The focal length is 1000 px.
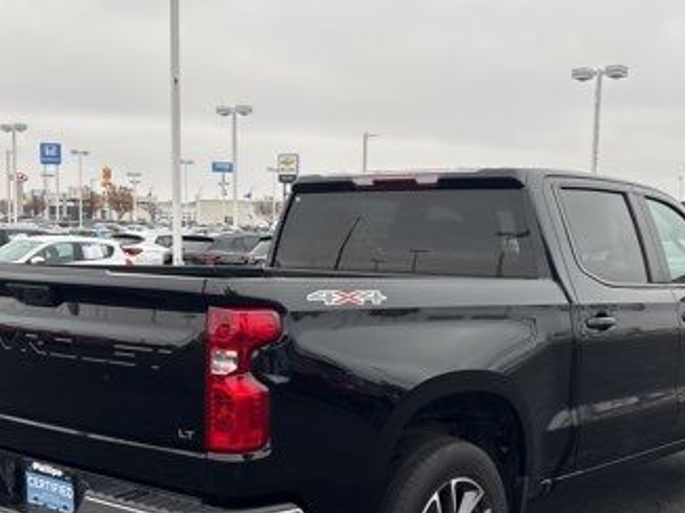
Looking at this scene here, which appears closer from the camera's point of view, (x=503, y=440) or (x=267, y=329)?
(x=267, y=329)

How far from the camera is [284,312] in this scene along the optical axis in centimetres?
329

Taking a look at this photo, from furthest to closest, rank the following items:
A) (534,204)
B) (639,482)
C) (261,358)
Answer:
(639,482)
(534,204)
(261,358)

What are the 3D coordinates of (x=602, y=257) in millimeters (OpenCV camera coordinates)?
(1309, 6, 5023)

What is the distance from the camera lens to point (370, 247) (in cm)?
517

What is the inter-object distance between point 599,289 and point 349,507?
1.94 metres

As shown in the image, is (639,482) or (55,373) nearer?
(55,373)

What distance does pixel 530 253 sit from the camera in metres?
4.64

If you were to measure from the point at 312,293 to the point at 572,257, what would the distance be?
1808 millimetres

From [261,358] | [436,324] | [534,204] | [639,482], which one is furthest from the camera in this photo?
[639,482]

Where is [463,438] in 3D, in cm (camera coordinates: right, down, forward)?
(52, 78, 426)

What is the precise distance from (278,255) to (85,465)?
219cm

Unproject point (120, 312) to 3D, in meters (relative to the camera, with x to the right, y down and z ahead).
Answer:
(-0.76, 0.19, 3.48)

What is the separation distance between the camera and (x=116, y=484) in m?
3.50

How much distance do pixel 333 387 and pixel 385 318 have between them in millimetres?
370

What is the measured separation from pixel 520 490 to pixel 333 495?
1.25 metres

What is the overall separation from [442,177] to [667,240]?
61.6 inches

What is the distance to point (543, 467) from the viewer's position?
14.5ft

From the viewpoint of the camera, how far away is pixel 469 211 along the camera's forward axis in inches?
191

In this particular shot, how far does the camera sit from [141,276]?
3.55 m

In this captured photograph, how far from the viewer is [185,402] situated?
3269mm

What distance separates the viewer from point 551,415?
14.5ft

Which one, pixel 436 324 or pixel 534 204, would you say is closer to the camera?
pixel 436 324
